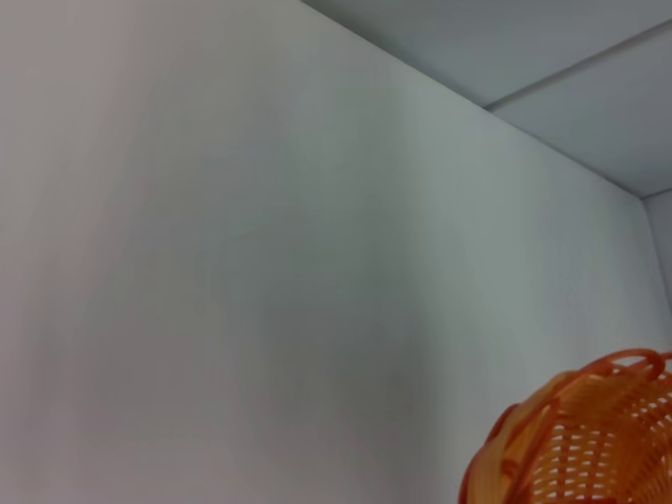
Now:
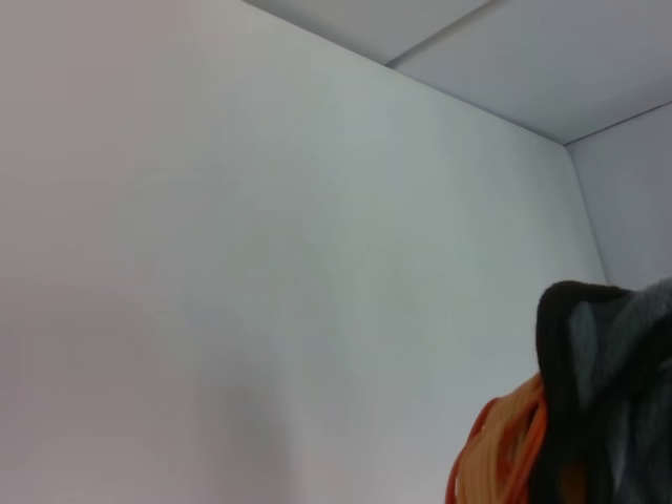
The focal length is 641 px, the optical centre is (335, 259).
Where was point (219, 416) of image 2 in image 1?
[332, 413]
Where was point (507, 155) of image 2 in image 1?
[589, 203]
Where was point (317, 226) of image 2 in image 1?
[420, 249]
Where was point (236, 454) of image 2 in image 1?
[345, 450]
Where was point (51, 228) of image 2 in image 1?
[210, 226]
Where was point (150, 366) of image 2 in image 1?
[279, 359]
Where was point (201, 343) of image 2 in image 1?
[320, 344]
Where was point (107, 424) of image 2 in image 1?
[243, 406]
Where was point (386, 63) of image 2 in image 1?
[485, 106]
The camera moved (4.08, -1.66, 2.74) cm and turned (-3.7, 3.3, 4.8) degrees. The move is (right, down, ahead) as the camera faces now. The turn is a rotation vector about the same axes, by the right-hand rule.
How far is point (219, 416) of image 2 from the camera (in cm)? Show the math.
In image 1: (332, 413)
Lens distortion: small
With the camera's turn undone = (332, 413) rotated by (3.7, -3.3, -4.8) degrees = (306, 371)
Disparity in x = 306 - 219 = 87 px
Pixels from centre = 306 - 335 = -29 px
Depth = (focal length * move right - pixels from centre * move ahead) / disparity = (641 * 4.08 - (-29) * 2.74) / 87 = (2615.28 - (-79.46)) / 87 = 2694.74 / 87 = 31.0 cm
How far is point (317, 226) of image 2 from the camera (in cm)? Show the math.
In image 1: (420, 249)
Lens distortion: small
With the camera's turn undone = (420, 249) rotated by (3.7, -3.3, -4.8) degrees = (380, 202)
Disparity in x = 380 - 317 = 63 px
Pixels from centre = 380 - 335 = 45 px
Depth = (focal length * move right - pixels from centre * move ahead) / disparity = (641 * 4.08 - 45 * 2.74) / 63 = (2615.28 - 123.3) / 63 = 2491.98 / 63 = 39.6 cm
